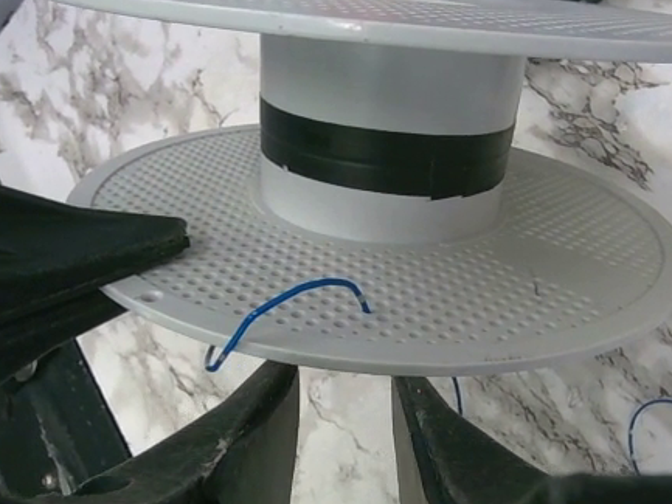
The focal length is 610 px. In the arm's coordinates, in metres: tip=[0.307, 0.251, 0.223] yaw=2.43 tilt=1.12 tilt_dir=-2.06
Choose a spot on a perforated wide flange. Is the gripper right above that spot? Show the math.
Perforated wide flange: pixel (629, 34)
Going straight down, the gripper lands at: (342, 374)
Gap right in the picture ≈ 0.072 m
Gap up in the picture ≈ 0.056 m
Picture right, in the arm's axes = (cos(yaw), sin(yaw)) = (cos(2.43), sin(2.43)) = (-0.757, 0.653)
Picture up, in the arm's axes = (-sin(yaw), cos(yaw)) = (-0.653, -0.757)
Move = gap right × picture right + gap up × picture up = 0.072 × (-0.757, 0.653) + 0.056 × (-0.653, -0.757) = (-0.091, 0.005) m
Target = tip + move = (0.307, 0.251) + (-0.091, 0.005) = (0.216, 0.256) m
Length of the move = √((-0.091)² + 0.005²) = 0.091 m
Lined up (within 0.02 m)? 0.091 ≥ 0.02, so no
